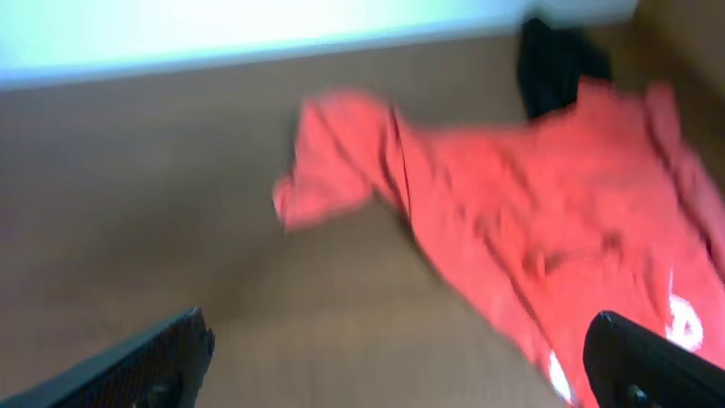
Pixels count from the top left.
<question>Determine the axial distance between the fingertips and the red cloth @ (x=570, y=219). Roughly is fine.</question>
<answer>approx. 32 cm</answer>
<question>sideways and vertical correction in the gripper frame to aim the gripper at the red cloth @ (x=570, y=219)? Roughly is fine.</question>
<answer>19 cm right, 15 cm down</answer>
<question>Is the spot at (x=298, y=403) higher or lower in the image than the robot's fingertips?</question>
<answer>lower</answer>
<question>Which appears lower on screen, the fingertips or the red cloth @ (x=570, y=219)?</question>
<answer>the fingertips</answer>
